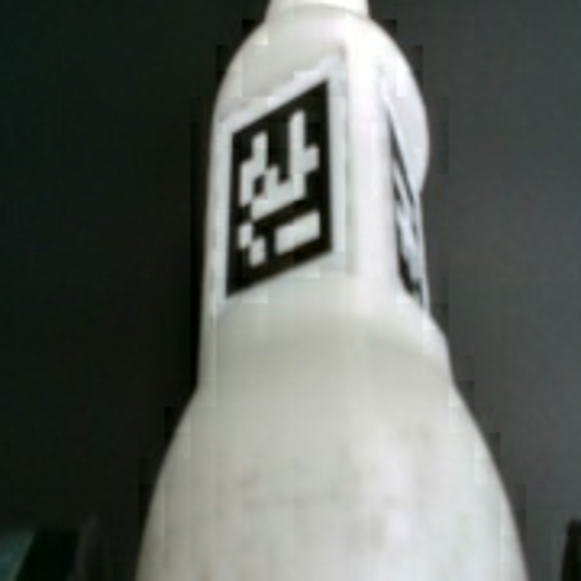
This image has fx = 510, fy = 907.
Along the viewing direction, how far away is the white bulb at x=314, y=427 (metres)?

0.066 metres

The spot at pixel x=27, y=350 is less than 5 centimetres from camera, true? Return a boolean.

False

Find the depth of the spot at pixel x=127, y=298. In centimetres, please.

12.9 centimetres

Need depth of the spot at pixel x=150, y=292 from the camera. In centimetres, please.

12.9 centimetres

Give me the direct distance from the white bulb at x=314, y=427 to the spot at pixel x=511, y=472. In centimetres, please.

7.2 centimetres

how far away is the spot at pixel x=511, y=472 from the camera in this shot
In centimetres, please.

11.8 centimetres

